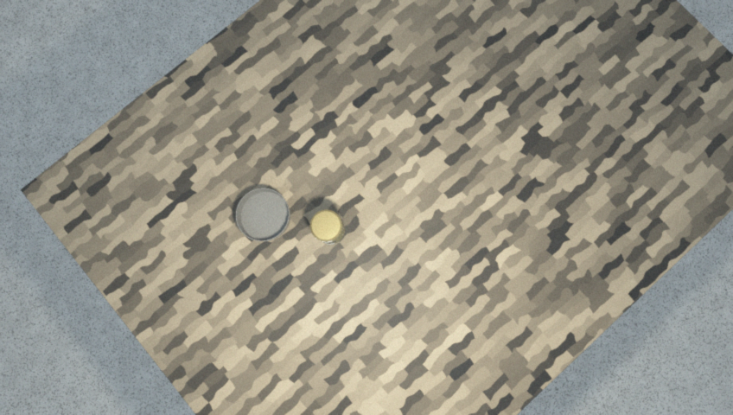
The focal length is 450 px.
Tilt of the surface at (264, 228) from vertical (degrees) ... 90°
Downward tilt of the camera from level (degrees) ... 82°
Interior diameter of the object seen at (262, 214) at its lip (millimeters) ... 117 mm
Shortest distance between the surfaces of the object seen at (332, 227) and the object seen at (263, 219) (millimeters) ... 60 mm
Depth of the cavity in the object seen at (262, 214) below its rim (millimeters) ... 30 mm
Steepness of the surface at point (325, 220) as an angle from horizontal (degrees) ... 0°
